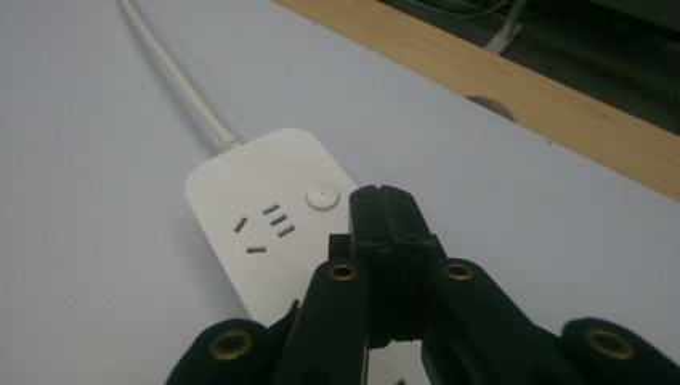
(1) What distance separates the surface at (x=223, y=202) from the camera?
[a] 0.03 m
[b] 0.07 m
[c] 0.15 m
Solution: c
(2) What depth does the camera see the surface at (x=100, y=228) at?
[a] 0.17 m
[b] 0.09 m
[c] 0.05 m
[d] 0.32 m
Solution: a
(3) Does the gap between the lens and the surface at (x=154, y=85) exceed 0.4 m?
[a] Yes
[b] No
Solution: b
